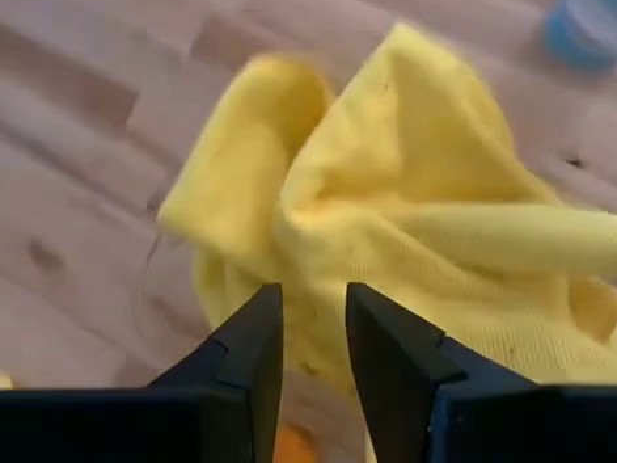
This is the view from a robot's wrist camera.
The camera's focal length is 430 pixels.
**Can you tell me the distance from the gripper's fingers to the top yellow towel at pixel (367, 186)?**
97 millimeters.

